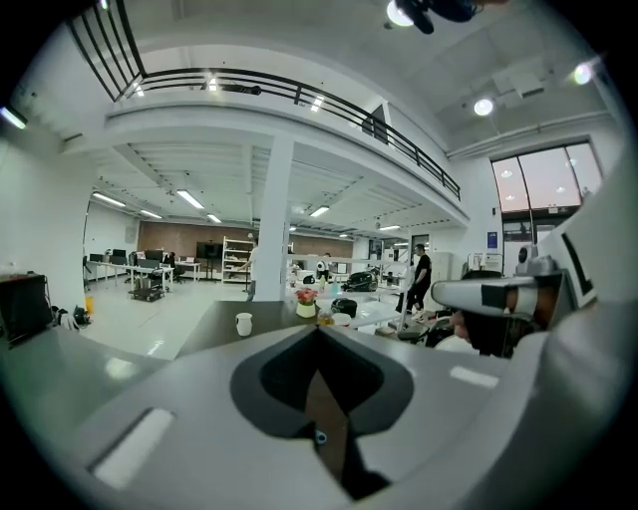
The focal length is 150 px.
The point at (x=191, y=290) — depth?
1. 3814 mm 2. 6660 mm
1
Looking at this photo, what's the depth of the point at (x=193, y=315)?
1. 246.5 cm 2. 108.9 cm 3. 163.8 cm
1
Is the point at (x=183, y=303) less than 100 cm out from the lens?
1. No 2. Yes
1
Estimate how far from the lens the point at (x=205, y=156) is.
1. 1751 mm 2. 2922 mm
1
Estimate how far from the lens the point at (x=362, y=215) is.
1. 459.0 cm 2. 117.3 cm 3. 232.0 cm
1
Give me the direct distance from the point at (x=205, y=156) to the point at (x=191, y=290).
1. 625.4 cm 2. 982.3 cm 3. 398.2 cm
3
